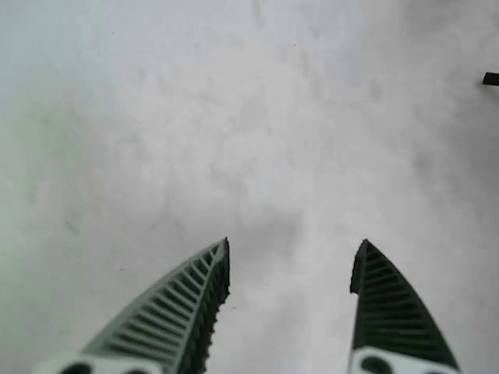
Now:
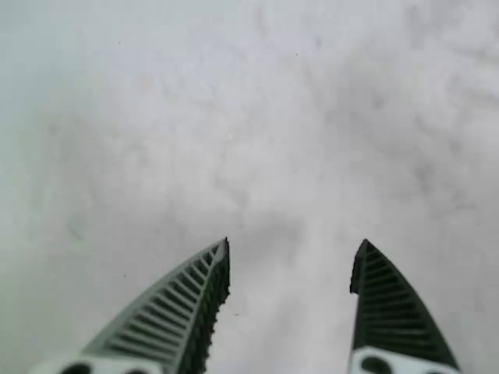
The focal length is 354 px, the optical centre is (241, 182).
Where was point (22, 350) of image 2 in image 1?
[19, 345]
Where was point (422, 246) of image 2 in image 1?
[421, 239]
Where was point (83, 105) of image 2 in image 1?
[79, 99]
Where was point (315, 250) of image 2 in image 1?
[313, 244]
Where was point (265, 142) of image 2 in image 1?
[263, 135]
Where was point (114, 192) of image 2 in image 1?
[110, 187]
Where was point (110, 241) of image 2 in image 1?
[107, 236]
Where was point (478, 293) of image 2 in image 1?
[477, 286]
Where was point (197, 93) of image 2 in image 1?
[194, 86]
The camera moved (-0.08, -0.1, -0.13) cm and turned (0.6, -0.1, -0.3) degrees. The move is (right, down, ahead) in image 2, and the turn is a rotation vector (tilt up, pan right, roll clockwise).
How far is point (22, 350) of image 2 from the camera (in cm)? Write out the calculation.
Match in image 1: (19, 345)
Lens distortion: small
Corrected for the turn = (19, 345) rotated by (-0.6, 0.1, 0.3) degrees = (18, 348)
Disparity in x = 18 - 22 = -4 px, too small to triangulate
Estimated depth: about 16.1 cm
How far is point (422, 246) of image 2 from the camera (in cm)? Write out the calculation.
Match in image 1: (421, 239)
Lens distortion: small
Corrected for the turn = (421, 239) rotated by (-0.6, 0.1, 0.3) degrees = (422, 244)
Disparity in y = 244 - 246 = -2 px, too small to triangulate
Estimated depth: about 14.2 cm
